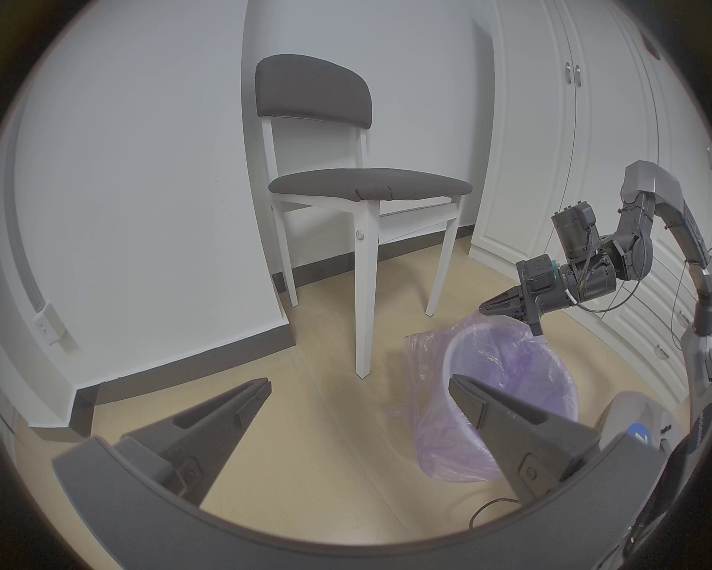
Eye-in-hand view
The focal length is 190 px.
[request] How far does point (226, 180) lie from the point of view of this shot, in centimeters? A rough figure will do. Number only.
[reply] 27
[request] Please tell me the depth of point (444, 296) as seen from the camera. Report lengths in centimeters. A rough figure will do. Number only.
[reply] 74
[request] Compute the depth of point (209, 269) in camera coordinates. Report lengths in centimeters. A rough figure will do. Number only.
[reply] 33
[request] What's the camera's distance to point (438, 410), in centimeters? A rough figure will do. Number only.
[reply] 19
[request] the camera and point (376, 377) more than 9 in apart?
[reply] Yes.
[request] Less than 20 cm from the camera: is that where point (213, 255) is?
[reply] No.
